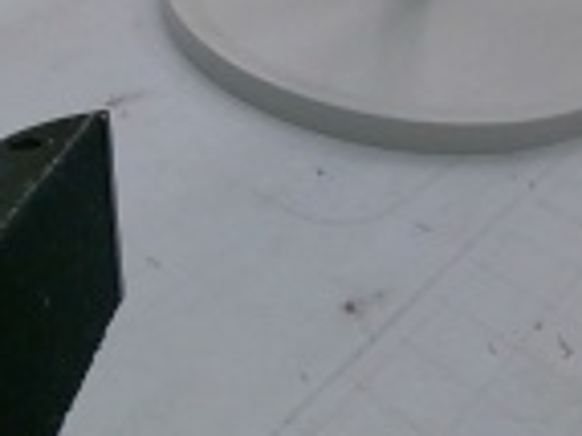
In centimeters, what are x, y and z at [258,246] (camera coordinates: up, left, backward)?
(-0.8, 0.9, -26.3)

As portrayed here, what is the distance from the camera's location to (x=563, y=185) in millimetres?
298

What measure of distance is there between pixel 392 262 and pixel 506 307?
0.115ft

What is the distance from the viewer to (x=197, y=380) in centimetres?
22.5

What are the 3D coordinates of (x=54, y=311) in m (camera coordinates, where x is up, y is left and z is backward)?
(-0.009, 0.024, -0.092)

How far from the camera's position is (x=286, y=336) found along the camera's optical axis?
238mm

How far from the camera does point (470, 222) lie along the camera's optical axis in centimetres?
27.9

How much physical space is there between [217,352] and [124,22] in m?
0.174

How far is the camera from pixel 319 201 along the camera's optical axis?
0.281 metres

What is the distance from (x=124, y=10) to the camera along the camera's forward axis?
1.187 feet

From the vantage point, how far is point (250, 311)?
243mm

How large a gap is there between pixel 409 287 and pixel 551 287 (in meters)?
0.043

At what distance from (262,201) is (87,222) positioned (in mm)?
175

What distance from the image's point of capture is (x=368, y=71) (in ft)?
1.045

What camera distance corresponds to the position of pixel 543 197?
29.2 cm

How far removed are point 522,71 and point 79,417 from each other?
8.05 inches

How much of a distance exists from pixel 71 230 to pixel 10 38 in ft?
0.874

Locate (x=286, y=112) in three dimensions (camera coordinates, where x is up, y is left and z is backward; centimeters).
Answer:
(3.8, 0.1, -31.0)

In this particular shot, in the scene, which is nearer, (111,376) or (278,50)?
(111,376)
